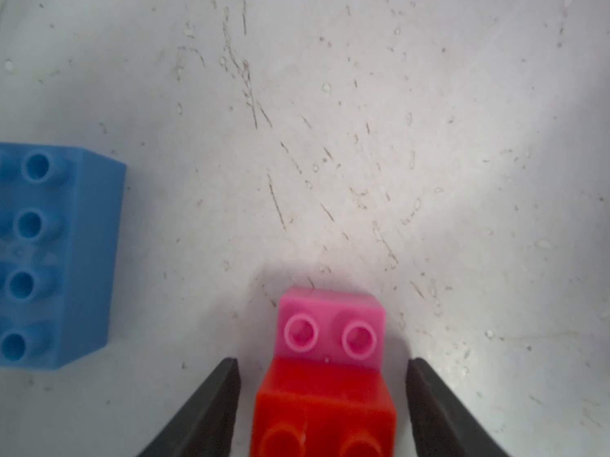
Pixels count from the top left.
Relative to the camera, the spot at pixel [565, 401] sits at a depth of 9.0 cm.
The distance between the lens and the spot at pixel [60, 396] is 10.8 cm.
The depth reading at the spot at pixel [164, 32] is 10.8 cm.
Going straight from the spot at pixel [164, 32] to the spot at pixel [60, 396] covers 13.1 cm.
